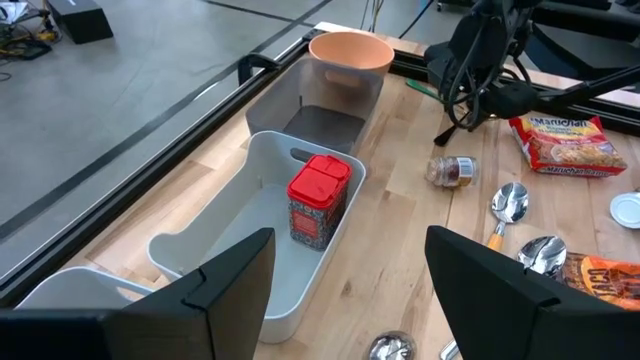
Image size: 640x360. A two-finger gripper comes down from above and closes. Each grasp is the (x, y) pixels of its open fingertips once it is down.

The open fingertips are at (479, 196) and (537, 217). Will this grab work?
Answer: Yes

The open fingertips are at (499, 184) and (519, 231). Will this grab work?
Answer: Yes

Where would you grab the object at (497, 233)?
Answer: [[479, 201], [535, 222]]

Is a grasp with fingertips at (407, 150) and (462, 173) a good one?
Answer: No

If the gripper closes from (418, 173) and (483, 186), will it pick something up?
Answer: Yes

